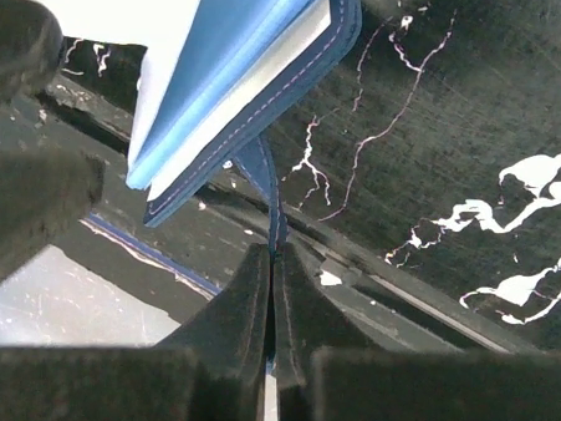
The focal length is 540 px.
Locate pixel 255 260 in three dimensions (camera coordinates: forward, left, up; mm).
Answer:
(127, 6, -12)

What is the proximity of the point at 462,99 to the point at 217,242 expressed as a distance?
0.16m

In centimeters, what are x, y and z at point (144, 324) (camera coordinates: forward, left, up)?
(38.2, 9.5, -7.9)

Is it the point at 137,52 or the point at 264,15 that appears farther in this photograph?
the point at 137,52

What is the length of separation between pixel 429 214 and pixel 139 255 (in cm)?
17.8

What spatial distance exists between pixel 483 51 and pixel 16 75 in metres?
0.14

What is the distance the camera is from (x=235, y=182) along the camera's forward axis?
26.6 centimetres

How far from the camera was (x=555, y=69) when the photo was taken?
0.16 metres

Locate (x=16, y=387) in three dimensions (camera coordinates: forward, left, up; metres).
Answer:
(0.033, 0.016, -0.011)

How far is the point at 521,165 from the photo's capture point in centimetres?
18.7

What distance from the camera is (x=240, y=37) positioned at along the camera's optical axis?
0.379 feet

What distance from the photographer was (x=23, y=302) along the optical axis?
1.477ft

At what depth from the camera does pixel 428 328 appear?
0.889ft

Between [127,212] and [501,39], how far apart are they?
21.9 cm

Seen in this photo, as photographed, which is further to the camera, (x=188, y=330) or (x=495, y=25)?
(x=495, y=25)

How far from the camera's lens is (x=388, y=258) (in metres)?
0.24

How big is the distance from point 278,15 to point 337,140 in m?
0.10

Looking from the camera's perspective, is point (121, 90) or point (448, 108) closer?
point (448, 108)

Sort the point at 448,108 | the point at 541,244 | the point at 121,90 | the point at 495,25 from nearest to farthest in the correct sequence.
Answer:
the point at 495,25, the point at 448,108, the point at 541,244, the point at 121,90

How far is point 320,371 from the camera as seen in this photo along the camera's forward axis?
35 mm

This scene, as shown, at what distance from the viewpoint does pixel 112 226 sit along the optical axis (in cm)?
32.0

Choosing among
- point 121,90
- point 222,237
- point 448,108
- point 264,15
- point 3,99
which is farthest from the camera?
point 222,237

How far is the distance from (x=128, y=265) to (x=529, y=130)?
0.810 ft
